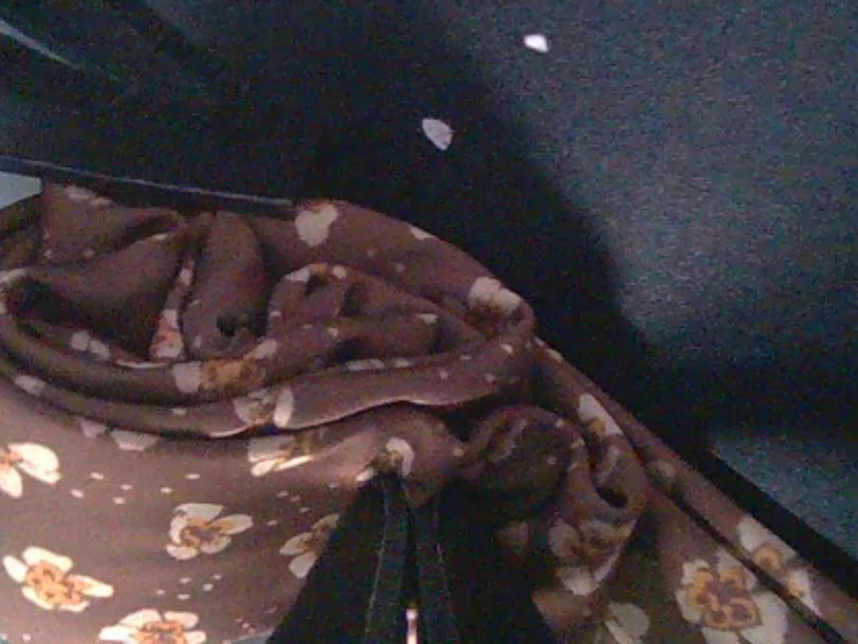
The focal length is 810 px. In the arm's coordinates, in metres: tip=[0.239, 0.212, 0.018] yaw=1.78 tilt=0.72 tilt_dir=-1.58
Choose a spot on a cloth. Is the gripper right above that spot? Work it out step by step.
Cloth: at (180, 387)
Going straight down, the gripper lands at: (482, 475)
Gap right in the image ~ -0.015 m
Gap up in the image ~ 0.023 m
Image right, in the arm's axes = (cos(yaw), sin(yaw)) = (cos(1.78), sin(1.78)) = (-0.208, 0.978)
Image up, in the arm's axes = (-sin(yaw), cos(yaw)) = (-0.978, -0.208)
Move = gap right * image right + gap up * image up = -0.015 * (-0.208, 0.978) + 0.023 * (-0.978, -0.208) = (-0.019, -0.019) m
New position = tip + move = (0.239, 0.212) + (-0.019, -0.019) = (0.220, 0.193) m
Length of the move = sqrt((-0.019)**2 + (-0.019)**2) = 0.027 m
Lined up (within 0.02 m)? 0.027 >= 0.02, so no
